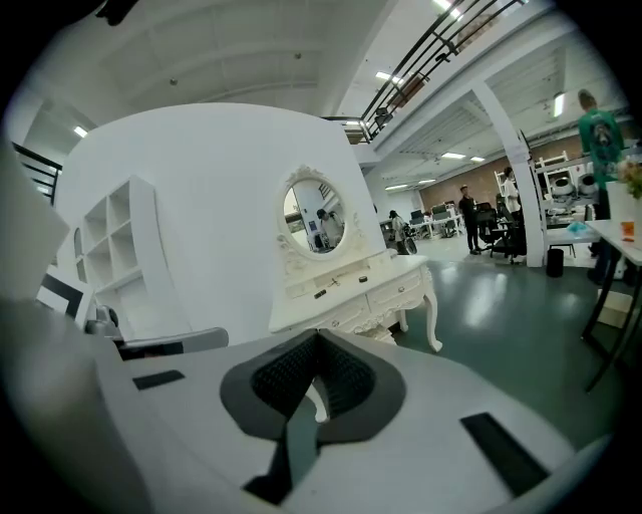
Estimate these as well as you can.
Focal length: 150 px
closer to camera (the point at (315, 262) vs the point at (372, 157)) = the point at (315, 262)
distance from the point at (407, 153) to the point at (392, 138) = 0.95m
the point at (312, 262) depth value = 1.08m
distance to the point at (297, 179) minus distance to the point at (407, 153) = -1.93m
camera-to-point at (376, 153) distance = 2.89m
